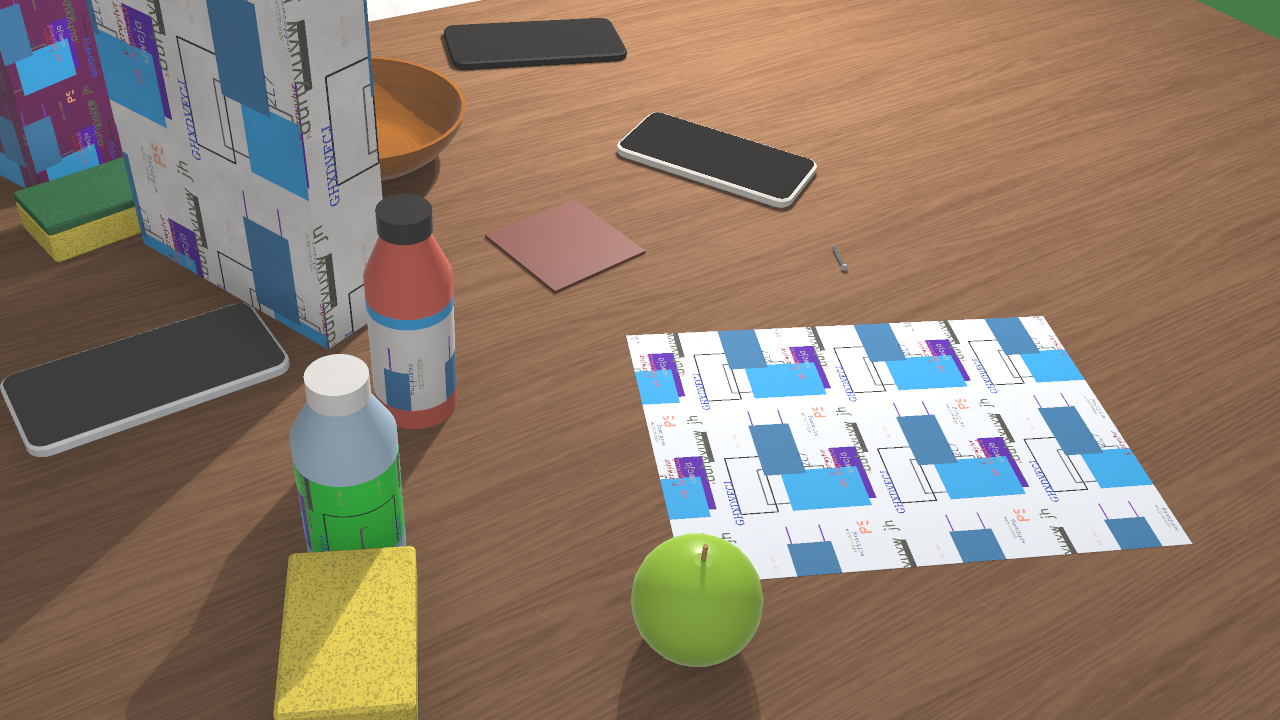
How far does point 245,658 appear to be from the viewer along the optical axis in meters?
0.59

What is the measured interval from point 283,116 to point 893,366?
41.0 centimetres

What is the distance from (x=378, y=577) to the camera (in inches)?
23.35

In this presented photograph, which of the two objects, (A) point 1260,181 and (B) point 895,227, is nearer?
(B) point 895,227

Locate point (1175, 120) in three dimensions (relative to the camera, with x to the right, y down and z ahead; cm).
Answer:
(48.3, -21.6, 108.5)

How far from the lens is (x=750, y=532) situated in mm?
671

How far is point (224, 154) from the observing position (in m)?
0.72

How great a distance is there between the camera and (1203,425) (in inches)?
30.26

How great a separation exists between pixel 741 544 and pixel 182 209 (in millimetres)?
421

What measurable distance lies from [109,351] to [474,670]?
325mm

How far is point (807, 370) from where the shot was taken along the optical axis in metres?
0.78

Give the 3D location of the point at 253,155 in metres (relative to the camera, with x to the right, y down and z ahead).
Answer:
(-0.225, -0.119, 0.700)

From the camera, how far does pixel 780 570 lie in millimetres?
652

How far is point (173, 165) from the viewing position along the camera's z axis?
0.76m

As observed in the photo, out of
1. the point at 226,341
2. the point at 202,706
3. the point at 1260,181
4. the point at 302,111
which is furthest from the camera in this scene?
the point at 1260,181

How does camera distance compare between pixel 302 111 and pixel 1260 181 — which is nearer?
pixel 302 111

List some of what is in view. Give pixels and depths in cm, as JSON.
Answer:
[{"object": "phone", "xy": [533, 43], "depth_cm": 109.3}, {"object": "tile", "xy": [565, 245], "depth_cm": 86.6}]

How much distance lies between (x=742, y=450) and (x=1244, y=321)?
40.3cm
